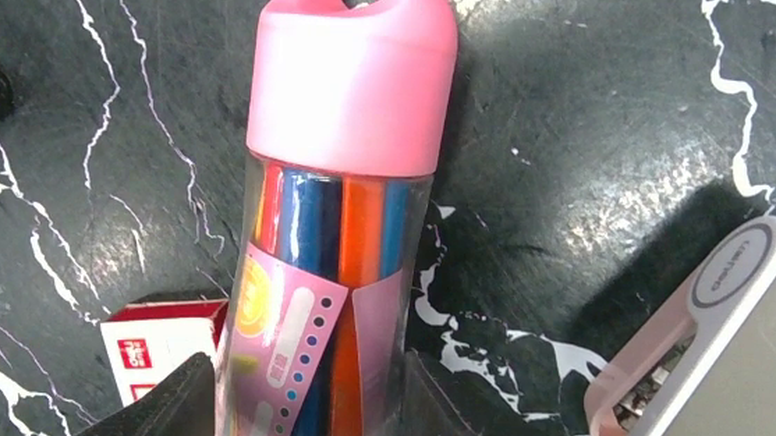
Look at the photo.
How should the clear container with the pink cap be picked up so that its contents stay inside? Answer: Grip it gently around its clear body and keep the cap firmly on.
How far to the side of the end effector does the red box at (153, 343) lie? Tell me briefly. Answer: Just about 0.041 m to the left.
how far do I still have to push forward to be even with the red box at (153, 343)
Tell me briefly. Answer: Estimated 0.019 m.
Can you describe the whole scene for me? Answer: A clear tube with a pink cap, holding colourful pens or markers, lies on a black surface with white marble-like veins. Dark gripper fingers reach in at the bottom on either side of it. A small red and white box is to the left, and a pale object with an oval emblem is partly visible at the right.
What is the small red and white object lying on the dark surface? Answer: A small box
